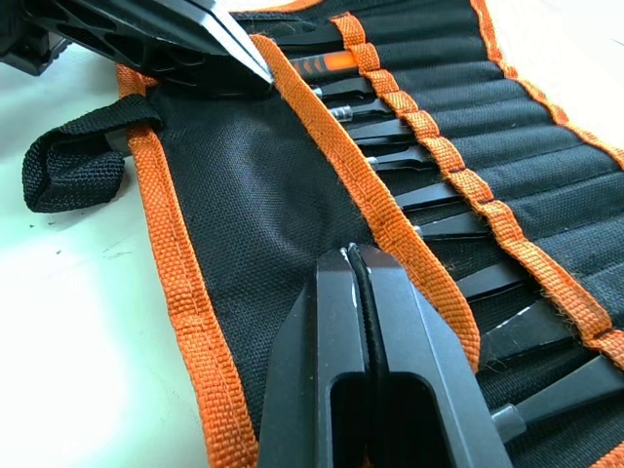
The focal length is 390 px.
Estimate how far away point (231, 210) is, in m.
0.109
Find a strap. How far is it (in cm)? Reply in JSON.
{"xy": [72, 171], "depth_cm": 11.3}
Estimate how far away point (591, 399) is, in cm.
8.4
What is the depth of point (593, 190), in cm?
12.5
